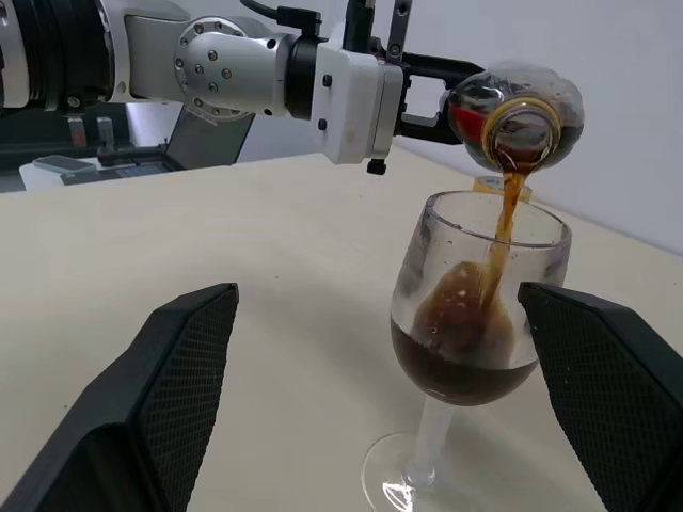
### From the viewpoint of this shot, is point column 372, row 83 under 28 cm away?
Yes

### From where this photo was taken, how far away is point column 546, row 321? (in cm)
9.3 cm, roughly.

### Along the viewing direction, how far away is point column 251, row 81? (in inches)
It's roughly 9.8 in from the lens.

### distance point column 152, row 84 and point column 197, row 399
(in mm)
Close to 243 mm.

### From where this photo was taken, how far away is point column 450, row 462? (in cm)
Depth: 26.9 cm.

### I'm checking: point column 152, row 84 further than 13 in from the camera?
No

